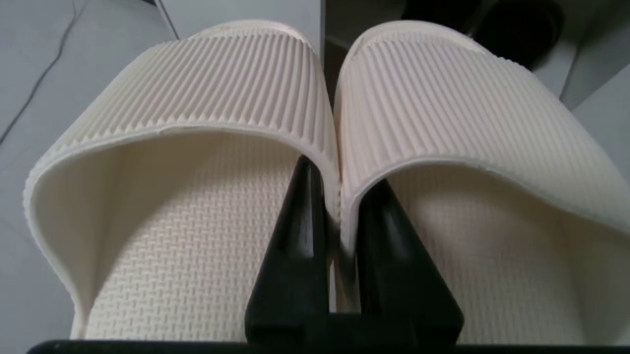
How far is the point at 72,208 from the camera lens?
0.581 feet
